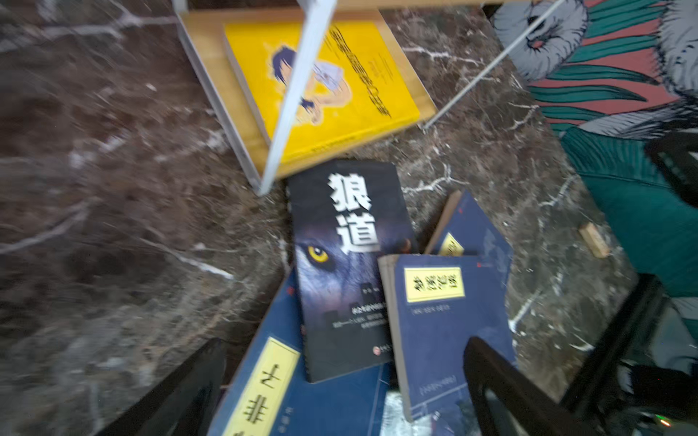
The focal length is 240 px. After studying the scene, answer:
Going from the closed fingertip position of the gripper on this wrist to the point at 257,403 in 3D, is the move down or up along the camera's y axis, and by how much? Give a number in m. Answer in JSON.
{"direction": "down", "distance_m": 0.087}

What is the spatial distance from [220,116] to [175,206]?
0.103m

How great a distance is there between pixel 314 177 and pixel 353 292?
0.128m

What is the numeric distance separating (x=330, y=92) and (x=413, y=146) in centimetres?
16.7

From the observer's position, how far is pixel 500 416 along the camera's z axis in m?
0.079

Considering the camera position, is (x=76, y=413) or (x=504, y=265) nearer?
(x=76, y=413)

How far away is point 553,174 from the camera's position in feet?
1.716

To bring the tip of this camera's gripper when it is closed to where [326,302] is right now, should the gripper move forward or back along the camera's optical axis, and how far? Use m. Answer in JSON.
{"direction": "forward", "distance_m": 0.138}

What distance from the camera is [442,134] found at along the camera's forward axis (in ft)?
1.391

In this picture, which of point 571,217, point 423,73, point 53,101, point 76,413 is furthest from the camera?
point 571,217

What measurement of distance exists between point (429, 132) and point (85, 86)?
1.433 ft

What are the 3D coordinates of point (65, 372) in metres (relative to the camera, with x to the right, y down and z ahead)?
(-0.204, 0.113, 0.181)

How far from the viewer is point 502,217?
41.9cm

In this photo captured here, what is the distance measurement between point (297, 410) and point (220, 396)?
6.2 centimetres

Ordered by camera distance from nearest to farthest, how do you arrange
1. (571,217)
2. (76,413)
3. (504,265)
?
(76,413) < (504,265) < (571,217)

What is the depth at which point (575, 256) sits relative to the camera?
0.465 metres

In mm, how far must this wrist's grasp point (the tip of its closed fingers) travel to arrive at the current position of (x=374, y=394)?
166

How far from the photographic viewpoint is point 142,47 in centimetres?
27.4

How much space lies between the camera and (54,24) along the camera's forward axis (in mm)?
247

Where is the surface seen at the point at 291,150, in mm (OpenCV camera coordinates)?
(-50, -57, 248)

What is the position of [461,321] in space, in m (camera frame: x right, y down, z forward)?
(0.133, 0.115, 0.272)

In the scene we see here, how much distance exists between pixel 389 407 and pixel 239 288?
0.587 ft

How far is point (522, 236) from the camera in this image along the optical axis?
424mm

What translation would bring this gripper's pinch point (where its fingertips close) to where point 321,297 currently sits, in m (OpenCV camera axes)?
(-0.018, 0.027, 0.139)

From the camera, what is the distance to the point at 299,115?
26.2 cm

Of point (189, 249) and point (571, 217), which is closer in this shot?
point (189, 249)

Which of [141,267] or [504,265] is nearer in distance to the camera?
[141,267]
